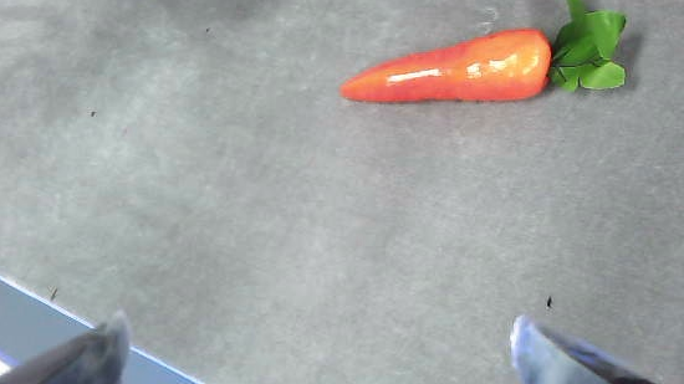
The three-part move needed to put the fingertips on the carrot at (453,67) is 82 millimetres right, 36 millimetres up and 254 millimetres forward.
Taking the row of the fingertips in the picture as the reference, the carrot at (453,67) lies above it.
